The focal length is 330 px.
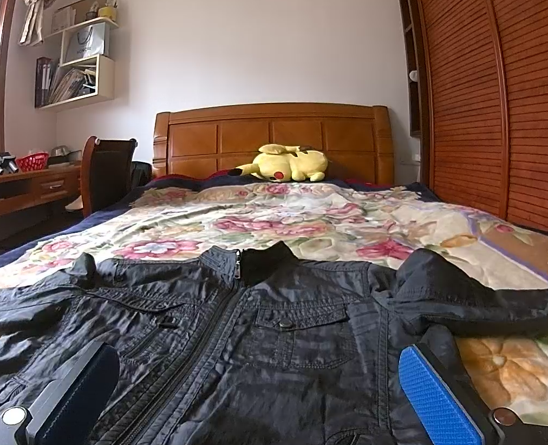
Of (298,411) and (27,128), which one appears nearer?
(298,411)

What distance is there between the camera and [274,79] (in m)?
1.882

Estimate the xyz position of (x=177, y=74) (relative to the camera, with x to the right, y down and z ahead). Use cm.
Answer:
(-57.7, -92.3, 188.2)

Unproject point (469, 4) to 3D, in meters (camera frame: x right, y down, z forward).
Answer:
(0.742, -0.846, 0.917)

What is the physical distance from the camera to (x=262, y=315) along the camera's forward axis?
0.377 metres

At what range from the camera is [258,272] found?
1.679 ft

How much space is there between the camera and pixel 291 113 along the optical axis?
6.097 ft

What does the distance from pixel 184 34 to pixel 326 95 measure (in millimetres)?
958

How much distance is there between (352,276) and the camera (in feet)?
1.561

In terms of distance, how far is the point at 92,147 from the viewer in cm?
117.4

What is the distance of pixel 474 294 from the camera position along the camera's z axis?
0.344 meters

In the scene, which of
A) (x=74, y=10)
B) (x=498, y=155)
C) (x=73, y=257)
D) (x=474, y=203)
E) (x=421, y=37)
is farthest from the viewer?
(x=74, y=10)

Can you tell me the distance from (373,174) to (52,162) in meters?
1.959

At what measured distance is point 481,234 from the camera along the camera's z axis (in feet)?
2.058

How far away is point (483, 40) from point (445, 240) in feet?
2.706

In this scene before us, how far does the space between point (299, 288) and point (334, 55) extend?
1.807 meters

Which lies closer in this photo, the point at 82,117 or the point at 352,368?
the point at 352,368
